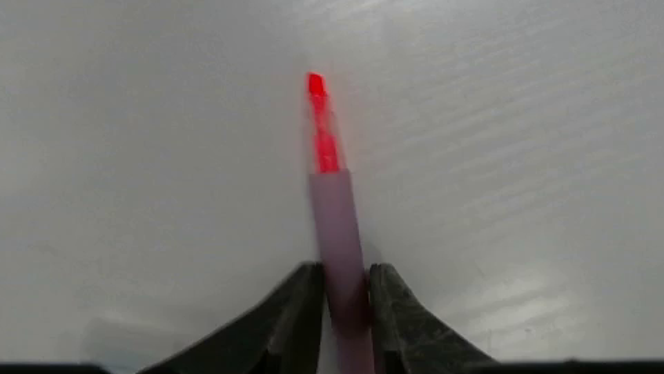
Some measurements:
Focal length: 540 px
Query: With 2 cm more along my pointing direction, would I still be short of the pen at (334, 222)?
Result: No.
